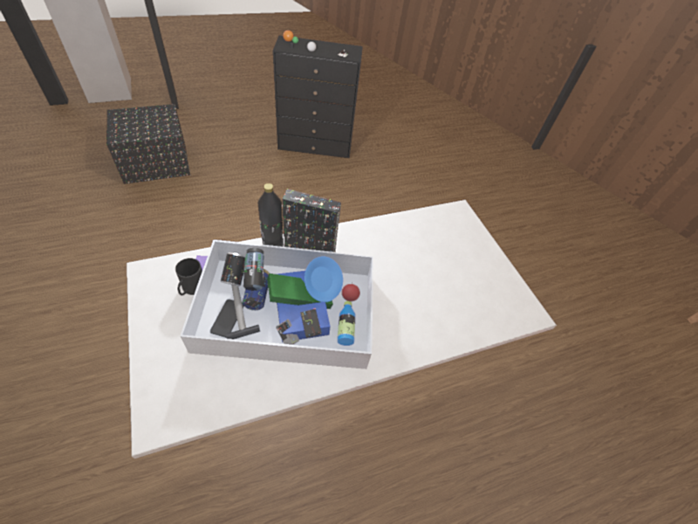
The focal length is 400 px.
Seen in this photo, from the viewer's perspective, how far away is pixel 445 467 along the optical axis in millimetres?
1934

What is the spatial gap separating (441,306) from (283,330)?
61.7 centimetres

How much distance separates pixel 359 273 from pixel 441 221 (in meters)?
0.510

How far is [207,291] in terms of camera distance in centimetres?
146.8

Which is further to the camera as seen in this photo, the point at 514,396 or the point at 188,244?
the point at 188,244

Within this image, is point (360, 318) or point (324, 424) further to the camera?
point (324, 424)

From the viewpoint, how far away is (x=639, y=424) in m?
2.160

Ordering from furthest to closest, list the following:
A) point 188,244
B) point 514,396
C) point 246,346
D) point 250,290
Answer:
1. point 188,244
2. point 514,396
3. point 250,290
4. point 246,346

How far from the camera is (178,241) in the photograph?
103.26 inches

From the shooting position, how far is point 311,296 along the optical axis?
144.2 cm

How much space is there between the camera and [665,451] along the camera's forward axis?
2087mm

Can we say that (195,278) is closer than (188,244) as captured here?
Yes

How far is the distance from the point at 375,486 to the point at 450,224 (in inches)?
49.23

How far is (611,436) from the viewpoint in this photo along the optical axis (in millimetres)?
2107

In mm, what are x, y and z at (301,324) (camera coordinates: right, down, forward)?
(-162, 213, 1377)

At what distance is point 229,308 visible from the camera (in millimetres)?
1452

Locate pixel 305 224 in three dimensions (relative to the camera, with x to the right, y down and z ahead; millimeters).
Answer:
(-161, -142, 1508)

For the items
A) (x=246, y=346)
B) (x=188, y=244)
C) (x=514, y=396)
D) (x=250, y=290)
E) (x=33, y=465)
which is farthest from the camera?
(x=188, y=244)

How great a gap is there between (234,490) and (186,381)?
0.809 metres

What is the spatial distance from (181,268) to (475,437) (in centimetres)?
162.0

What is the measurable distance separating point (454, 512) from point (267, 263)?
1.397 meters

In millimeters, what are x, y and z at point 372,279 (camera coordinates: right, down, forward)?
(84, 62, 1460)

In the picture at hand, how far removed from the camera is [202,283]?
140.8 cm
